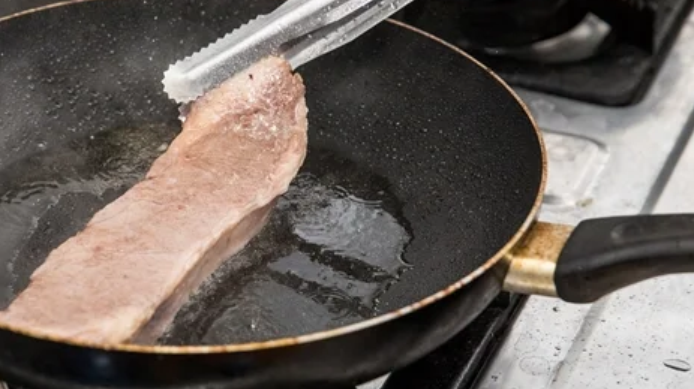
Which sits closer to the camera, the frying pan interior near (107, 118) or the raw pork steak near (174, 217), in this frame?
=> the raw pork steak
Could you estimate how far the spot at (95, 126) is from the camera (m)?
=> 0.822 metres
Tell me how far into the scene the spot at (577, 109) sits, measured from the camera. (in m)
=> 0.870 metres
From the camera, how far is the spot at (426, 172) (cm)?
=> 78.0 centimetres
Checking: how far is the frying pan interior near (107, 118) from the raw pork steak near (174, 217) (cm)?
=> 13.1 centimetres
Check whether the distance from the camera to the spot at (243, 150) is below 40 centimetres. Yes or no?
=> no
